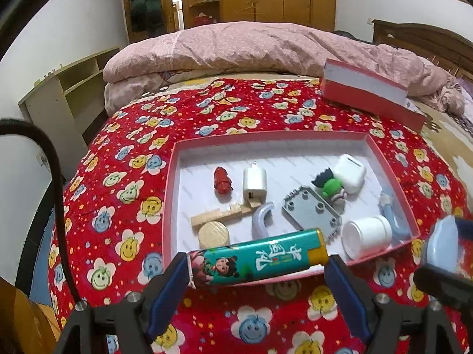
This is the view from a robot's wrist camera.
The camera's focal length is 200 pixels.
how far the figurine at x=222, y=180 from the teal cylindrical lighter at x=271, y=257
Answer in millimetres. 134
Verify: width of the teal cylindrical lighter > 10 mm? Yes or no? yes
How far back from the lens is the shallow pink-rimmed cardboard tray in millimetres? 267
